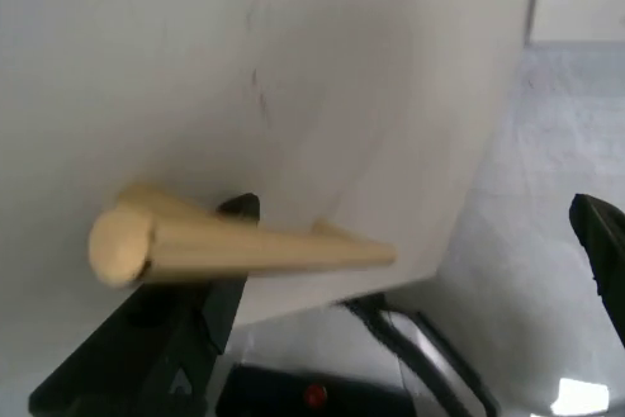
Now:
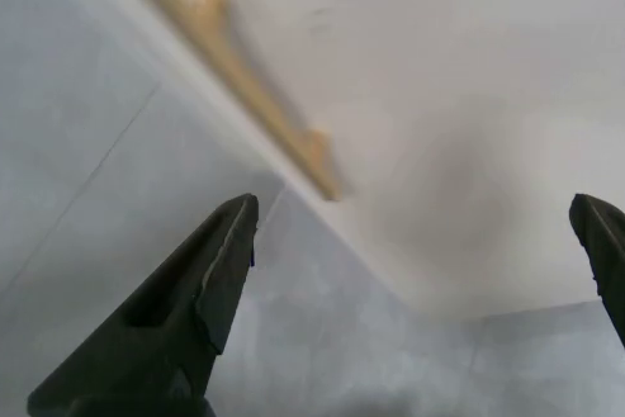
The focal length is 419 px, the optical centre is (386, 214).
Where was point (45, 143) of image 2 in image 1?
out of view
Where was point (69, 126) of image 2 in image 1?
out of view
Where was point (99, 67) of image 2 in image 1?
out of view
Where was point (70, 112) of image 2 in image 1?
out of view
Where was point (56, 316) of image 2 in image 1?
out of view
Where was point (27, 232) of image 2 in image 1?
out of view
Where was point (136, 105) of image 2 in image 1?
out of view
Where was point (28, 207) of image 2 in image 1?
out of view
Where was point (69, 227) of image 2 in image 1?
out of view
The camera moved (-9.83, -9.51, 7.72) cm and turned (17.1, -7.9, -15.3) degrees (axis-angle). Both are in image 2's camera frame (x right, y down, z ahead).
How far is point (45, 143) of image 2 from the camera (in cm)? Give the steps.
Match in image 1: out of view, so can't triangulate
Depth ≈ 60.3 cm
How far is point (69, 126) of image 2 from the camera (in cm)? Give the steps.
Match in image 1: out of view, so can't triangulate
Depth ≈ 62.1 cm
